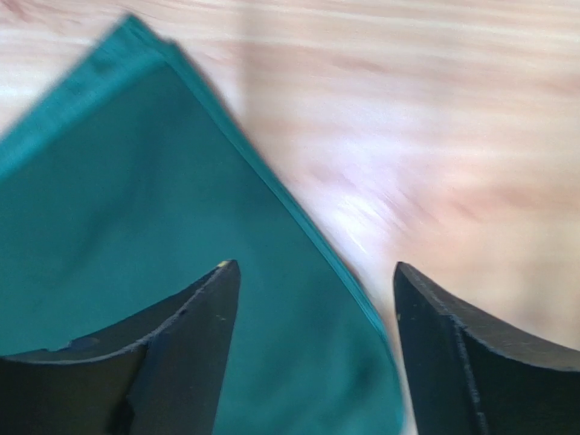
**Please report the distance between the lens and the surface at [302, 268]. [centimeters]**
roughly 27.2 cm

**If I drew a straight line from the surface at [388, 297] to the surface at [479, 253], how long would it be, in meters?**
roughly 0.075 m

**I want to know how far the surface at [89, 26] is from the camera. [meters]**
roughly 0.210 m

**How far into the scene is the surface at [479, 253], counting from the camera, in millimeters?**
roughly 280 mm

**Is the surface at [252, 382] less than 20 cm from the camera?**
no

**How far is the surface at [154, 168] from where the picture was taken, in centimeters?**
roughly 23.9 cm

